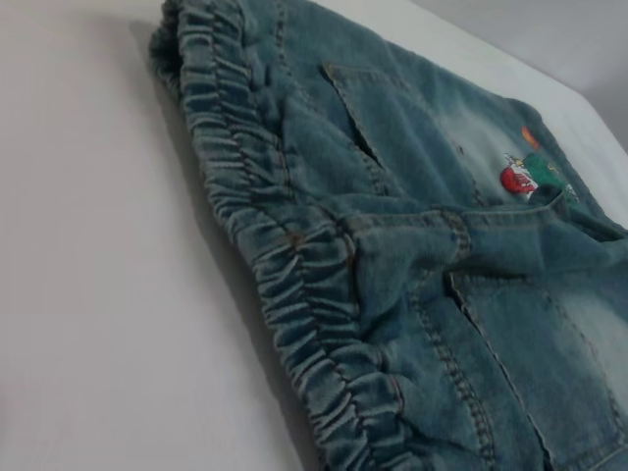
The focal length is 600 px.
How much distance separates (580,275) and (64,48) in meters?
0.368

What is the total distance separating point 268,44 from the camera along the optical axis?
327 mm

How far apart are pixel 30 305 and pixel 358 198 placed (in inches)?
5.75

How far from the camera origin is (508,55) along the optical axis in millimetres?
743

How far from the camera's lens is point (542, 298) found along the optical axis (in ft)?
1.267

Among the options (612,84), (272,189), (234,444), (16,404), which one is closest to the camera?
(16,404)

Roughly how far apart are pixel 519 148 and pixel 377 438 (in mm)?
414

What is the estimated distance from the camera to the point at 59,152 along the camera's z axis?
0.217m

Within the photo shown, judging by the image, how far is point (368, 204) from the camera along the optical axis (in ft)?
0.896

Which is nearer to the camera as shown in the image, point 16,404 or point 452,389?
point 16,404

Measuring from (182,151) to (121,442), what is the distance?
0.129 meters

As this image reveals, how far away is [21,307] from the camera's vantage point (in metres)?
0.178

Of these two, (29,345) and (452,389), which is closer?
(29,345)

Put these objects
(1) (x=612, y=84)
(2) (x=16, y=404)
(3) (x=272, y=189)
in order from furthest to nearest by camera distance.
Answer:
1. (1) (x=612, y=84)
2. (3) (x=272, y=189)
3. (2) (x=16, y=404)

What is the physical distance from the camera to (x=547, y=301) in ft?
1.275

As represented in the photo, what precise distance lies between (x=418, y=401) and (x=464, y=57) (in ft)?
1.523

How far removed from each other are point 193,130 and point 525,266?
214 mm

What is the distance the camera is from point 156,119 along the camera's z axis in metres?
0.261

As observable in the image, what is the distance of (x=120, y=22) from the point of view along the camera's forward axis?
281 mm

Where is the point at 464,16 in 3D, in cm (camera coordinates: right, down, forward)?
(16.6, -23.7, 64.4)

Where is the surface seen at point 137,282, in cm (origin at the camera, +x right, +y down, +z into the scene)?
(-6.0, 1.5, 20.8)

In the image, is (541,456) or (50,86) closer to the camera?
(50,86)

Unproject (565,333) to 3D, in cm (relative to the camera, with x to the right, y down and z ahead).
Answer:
(16.3, 6.1, 38.5)
